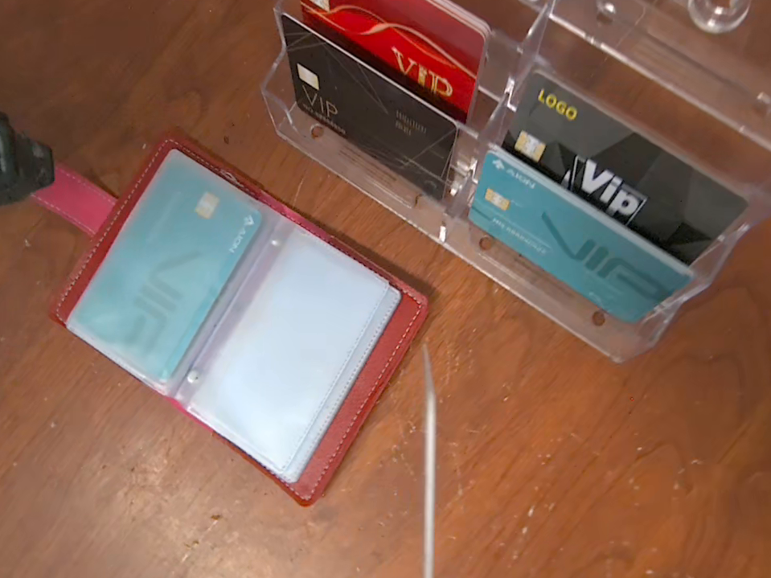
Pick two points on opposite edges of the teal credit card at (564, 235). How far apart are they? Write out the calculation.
True size ~ 8.5 cm
Edges: (481, 182), (663, 299)
Apparent size = sqrt((663 - 481)**2 + (299 - 182)**2) = 216 px
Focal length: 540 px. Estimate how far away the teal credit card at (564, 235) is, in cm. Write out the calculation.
Distance from the camera = focal length * true size / apparent size = 540 * 8.5 / 216 = 21.2 cm
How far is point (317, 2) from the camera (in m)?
0.216
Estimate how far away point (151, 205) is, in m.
0.260
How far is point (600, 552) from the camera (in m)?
0.239
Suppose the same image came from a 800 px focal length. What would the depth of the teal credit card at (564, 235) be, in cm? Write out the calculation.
Distance from the camera = focal length * true size / apparent size = 800 * 8.5 / 216 = 31.5 cm
